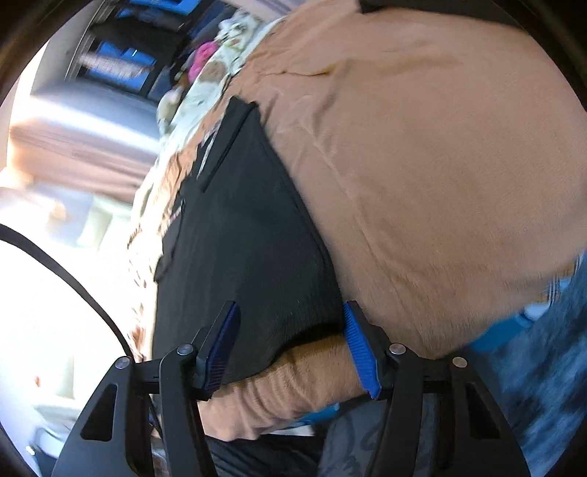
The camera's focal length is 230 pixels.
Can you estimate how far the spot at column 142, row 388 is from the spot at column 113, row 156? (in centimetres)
I'd say 203.3cm.
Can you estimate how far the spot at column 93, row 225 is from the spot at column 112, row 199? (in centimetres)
I'd say 28.7cm.
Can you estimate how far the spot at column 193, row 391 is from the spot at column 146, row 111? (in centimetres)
I'd say 250.8cm.
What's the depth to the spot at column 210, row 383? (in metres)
It's roughly 0.069m from the lens.
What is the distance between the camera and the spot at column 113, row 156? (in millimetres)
Somewhere near 1363mm.
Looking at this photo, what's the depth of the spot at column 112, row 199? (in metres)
1.569m, roughly.
